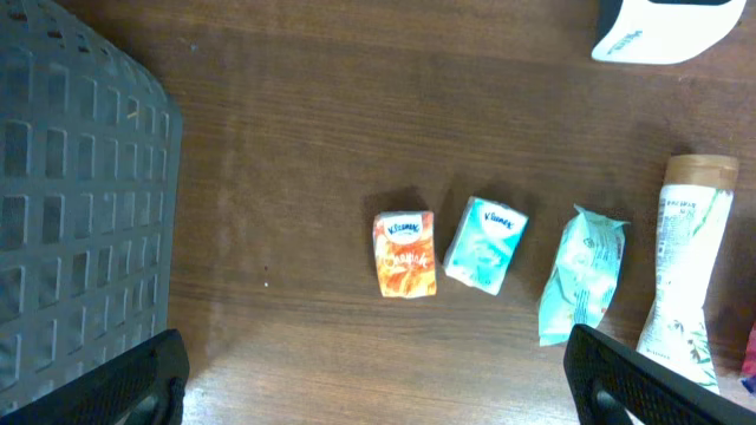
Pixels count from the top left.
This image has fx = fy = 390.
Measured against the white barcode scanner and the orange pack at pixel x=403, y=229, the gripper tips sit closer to the orange pack.
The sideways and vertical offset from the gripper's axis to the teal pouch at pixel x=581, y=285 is 17.2 centimetres to the right and 12.5 centimetres down.
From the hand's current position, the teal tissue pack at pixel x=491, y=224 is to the right.
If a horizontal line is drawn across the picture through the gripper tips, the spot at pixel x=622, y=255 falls above it.
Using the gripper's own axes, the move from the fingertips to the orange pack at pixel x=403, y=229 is 2.1 centimetres to the right, 9.2 centimetres down and 23.2 centimetres forward.
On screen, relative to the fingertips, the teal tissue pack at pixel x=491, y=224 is higher.
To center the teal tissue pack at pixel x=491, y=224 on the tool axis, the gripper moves 9.9 centimetres to the right and 8.6 centimetres down.
